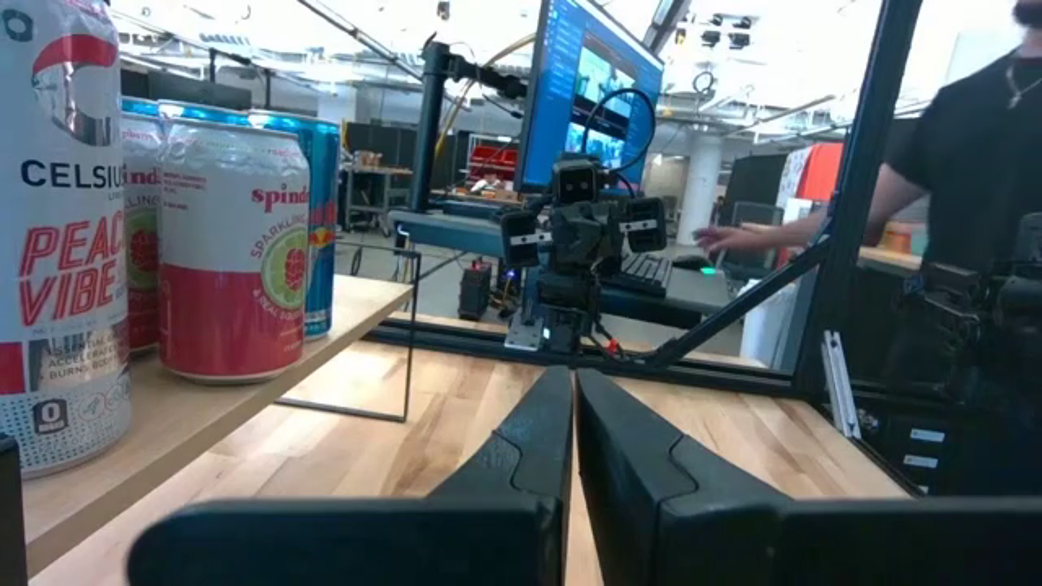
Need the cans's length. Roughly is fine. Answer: 116 mm
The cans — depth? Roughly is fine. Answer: 233 mm
